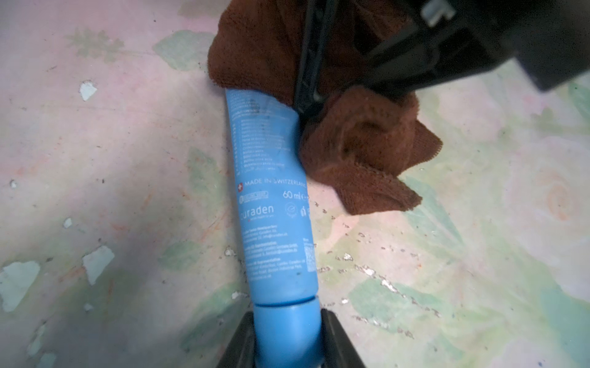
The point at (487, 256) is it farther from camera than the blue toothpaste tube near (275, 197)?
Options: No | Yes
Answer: Yes
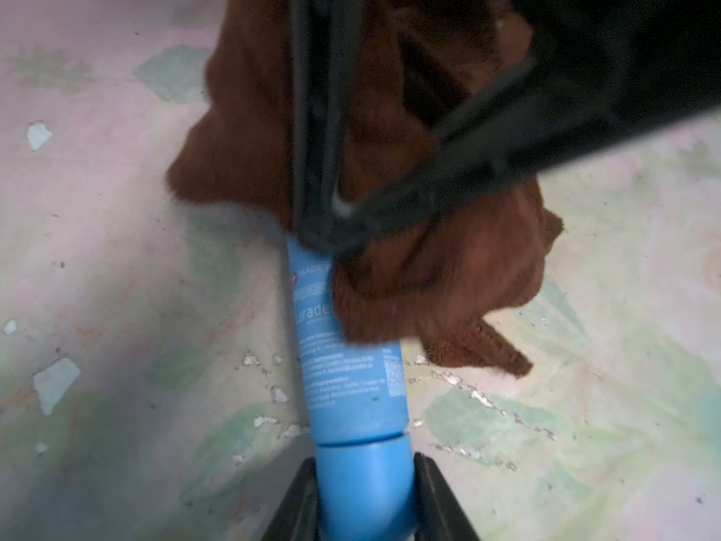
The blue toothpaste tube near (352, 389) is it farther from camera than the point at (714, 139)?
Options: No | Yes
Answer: No
